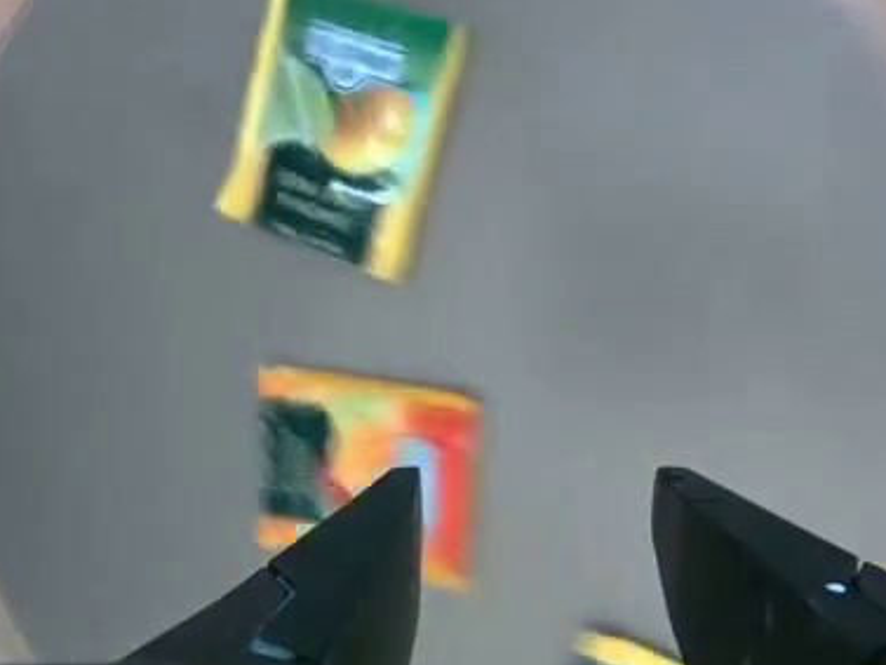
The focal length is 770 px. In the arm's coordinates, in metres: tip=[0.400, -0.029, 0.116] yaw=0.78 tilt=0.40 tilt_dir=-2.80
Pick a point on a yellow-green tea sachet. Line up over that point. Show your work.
Yellow-green tea sachet: pixel (356, 57)
Going straight down, the gripper lands at: (664, 372)
Gap right in the picture ≈ -0.093 m
Gap up in the picture ≈ 0.091 m
Picture right, in the arm's axes = (cos(yaw), sin(yaw)) = (cos(0.78), sin(0.78)) = (0.711, 0.703)
Picture up, in the arm's axes = (-sin(yaw), cos(yaw)) = (-0.703, 0.711)
Move = gap right × picture right + gap up × picture up = -0.093 × (0.711, 0.703) + 0.091 × (-0.703, 0.711) = (-0.130, -0.001) m
Target = tip + move = (0.400, -0.029) + (-0.130, -0.001) = (0.270, -0.030) m
Distance to move = √((-0.130)² + (-0.001)²) = 0.130 m
Already lined up (within 0.02 m)? 0.130 ≥ 0.02, so no
